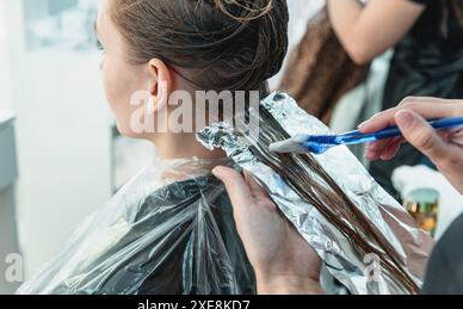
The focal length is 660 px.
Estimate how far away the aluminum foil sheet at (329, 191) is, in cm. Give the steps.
Edge pixels: (258, 116), (419, 289)
Actual size: about 29.0 cm
Size in the image = sqrt((419 - 258)^2 + (289 - 116)^2) = 236 px
Depth = focal length * actual size / size in the image = 660 * 29.0 / 236 = 81.1 cm
